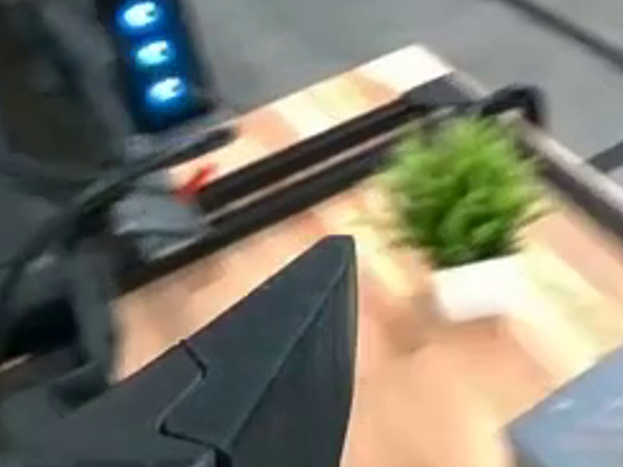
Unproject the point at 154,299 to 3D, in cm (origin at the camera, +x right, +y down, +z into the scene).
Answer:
(-12.6, 5.3, 73.5)

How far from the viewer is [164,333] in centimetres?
70.5

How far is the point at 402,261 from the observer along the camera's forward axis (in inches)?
27.82

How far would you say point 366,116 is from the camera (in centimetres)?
84.7

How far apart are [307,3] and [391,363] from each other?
8.212 feet

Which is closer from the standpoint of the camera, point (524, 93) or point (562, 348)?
point (562, 348)

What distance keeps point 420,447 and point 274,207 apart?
11.07 inches

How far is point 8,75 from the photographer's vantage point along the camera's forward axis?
1.890ft

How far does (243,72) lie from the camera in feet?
8.806

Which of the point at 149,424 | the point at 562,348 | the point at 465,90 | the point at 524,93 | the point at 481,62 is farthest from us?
the point at 481,62

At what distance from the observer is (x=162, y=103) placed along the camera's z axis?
2316mm

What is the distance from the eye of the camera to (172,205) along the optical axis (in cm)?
76.3

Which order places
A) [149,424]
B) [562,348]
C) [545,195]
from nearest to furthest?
[149,424], [562,348], [545,195]

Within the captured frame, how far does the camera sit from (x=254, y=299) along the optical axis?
3.46 inches

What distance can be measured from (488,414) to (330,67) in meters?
2.119

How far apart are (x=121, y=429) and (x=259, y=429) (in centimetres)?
1.0

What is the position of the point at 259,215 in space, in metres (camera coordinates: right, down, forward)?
(-0.044, -0.018, 0.771)

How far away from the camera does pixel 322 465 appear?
0.295 ft

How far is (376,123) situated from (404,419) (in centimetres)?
34.0

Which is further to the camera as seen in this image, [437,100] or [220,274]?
[437,100]

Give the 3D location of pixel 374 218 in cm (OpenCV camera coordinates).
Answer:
(5.8, -1.5, 75.1)

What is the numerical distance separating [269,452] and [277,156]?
75.6 centimetres
